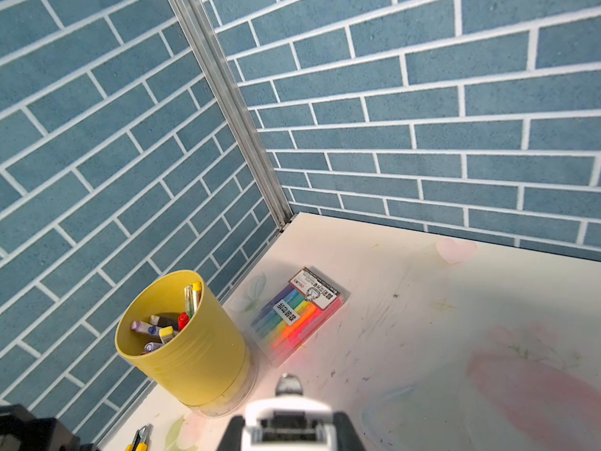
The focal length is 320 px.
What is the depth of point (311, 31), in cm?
42.7
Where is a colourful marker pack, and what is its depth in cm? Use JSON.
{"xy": [303, 305], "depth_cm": 50.8}
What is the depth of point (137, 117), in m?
0.486
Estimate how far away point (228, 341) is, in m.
0.402
